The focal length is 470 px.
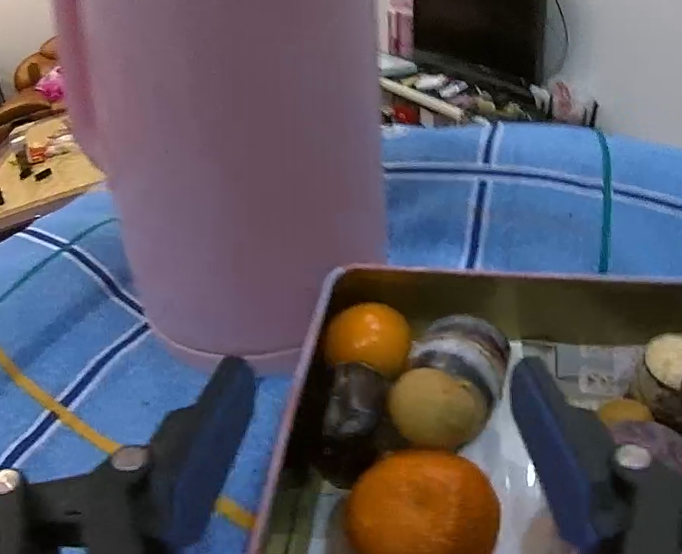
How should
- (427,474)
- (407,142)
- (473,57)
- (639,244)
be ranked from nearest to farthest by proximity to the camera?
(427,474)
(639,244)
(407,142)
(473,57)

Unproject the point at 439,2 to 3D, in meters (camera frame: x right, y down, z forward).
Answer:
(0.406, -1.179, 1.727)

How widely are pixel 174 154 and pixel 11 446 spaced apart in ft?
0.512

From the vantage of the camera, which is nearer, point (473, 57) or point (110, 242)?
point (110, 242)

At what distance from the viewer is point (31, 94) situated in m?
2.586

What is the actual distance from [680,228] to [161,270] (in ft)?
0.923

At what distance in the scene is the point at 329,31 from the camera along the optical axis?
148 mm

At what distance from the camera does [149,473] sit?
74 mm

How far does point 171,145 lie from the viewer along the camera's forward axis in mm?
155

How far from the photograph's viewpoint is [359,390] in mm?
147

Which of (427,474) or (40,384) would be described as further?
(40,384)

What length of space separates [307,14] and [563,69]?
1.702 metres

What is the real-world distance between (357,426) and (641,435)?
0.295 ft

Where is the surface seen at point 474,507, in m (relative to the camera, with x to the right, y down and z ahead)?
(0.037, 0.067, 0.120)

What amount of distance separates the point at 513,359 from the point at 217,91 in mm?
167

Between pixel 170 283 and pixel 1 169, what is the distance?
6.045ft

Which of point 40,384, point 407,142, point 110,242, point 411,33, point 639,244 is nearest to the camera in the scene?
point 40,384

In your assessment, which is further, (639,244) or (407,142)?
(407,142)

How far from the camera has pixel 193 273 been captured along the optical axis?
0.608ft

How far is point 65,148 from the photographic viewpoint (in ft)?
5.040

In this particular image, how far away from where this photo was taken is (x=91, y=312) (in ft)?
0.771

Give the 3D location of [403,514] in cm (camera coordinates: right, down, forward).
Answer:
(1.6, 6.6, 11.7)

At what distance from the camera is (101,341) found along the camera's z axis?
0.224 metres
